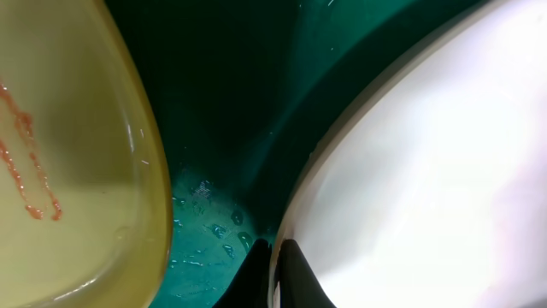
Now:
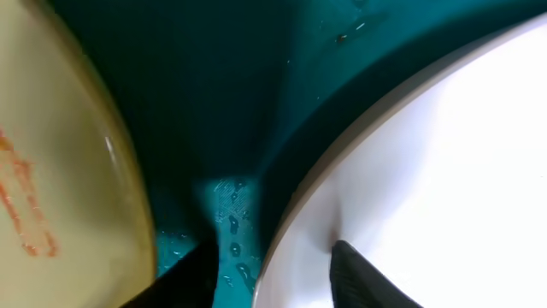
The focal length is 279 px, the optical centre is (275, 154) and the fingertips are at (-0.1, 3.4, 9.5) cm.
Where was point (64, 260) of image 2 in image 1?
[69, 225]
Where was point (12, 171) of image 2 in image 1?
[12, 123]
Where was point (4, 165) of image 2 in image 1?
[4, 116]
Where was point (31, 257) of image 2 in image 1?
[34, 220]
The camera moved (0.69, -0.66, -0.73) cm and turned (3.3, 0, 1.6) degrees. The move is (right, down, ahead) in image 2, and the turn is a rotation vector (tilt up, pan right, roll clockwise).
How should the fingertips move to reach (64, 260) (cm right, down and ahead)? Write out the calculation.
Same point in image 1: (69, 225)
Lens distortion: small
With the camera's turn undone = (69, 225) rotated by (-3.3, 0, -1.6) degrees = (68, 248)
Parallax in y = 248 - 260 = -12 px
Pixels from centre = 248 - 154 = 94 px
Depth = (focal length × move down - pixels from centre × move ahead) / parallax = (279 × (-0.66) - 94 × (-0.73)) / (-12) = (-184.14 - (-68.62)) / (-12) = -115.52 / (-12) = 9.6 cm
Right of the camera ≈ -7.4 cm
Down from the camera ≈ 3.7 cm
From the fingertips = (right, down, depth) - fingertips = (-7.4, 3.7, 9.6) - (-0.1, 3.4, 9.5) = (-7.3, 0.3, 0.1) cm
Is that point where the fingertips would close? no
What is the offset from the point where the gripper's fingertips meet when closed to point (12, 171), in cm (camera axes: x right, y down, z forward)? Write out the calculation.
Same point in image 1: (12, 123)
Lens distortion: small
With the camera's turn undone = (12, 123) rotated by (-3.3, 0, -1.6) degrees = (13, 146)
Parallax in y = 146 - 171 = -25 px
Pixels from centre = 146 - 154 = -8 px
Depth = (focal length × move down - pixels from centre × move ahead) / parallax = (279 × (-0.66) - (-8) × (-0.73)) / (-25) = (-184.14 - 5.84) / (-25) = -189.98 / (-25) = 7.6 cm
Right of the camera = (x - centre x) × depth / focal length = (12 - 275) × 7.6 / 279 = -7.2 cm
Down from the camera = (y - centre y) × depth / focal length = (171 - 154) × 7.6 / 279 = 0.5 cm
From the fingertips = (right, down, depth) - fingertips = (-7.2, 0.5, 7.6) - (-0.1, 3.4, 9.5) = (-7.1, -2.9, -1.9) cm
Is that point where the fingertips would close? no
